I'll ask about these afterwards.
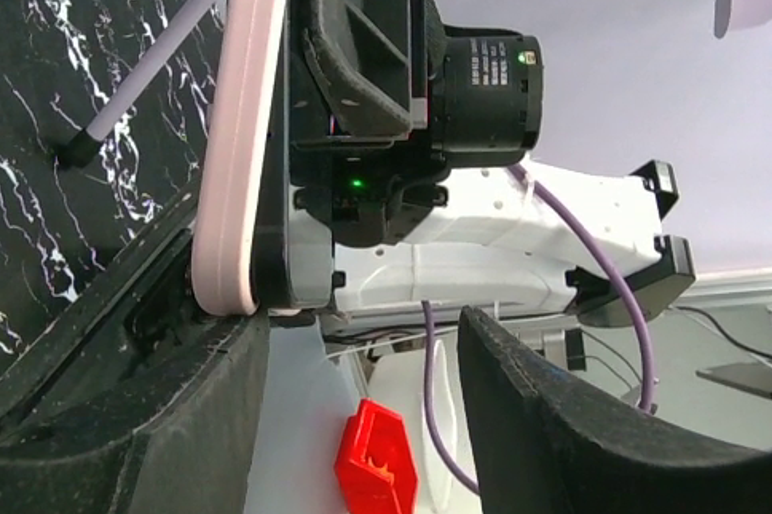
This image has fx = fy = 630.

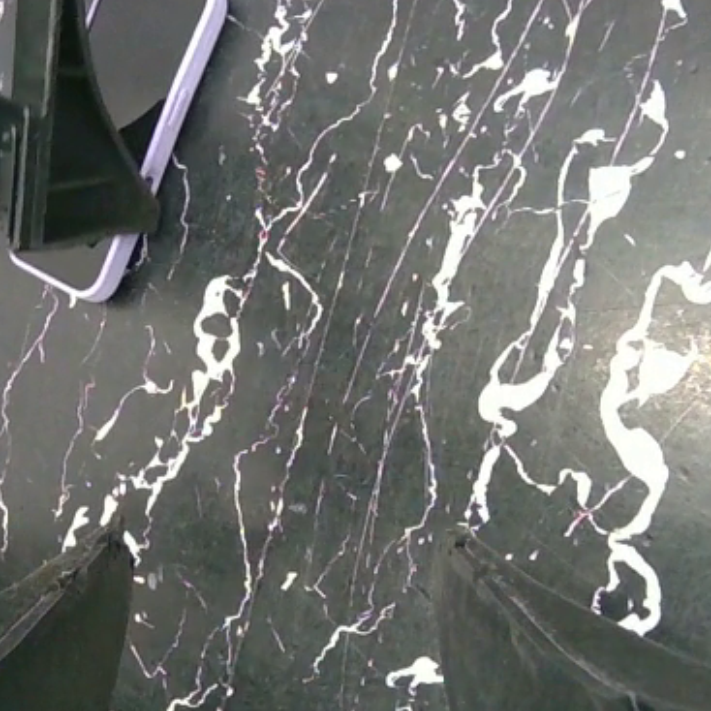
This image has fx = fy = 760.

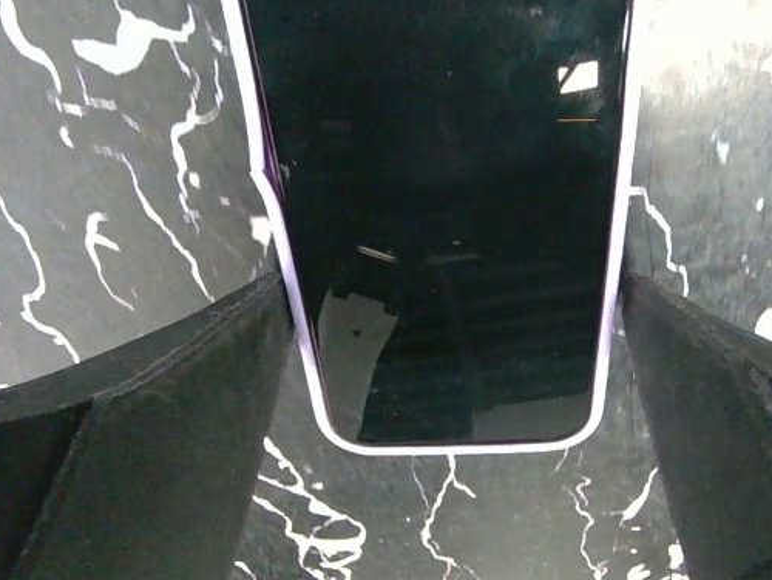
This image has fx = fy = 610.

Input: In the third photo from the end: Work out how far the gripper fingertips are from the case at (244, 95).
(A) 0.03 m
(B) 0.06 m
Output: B
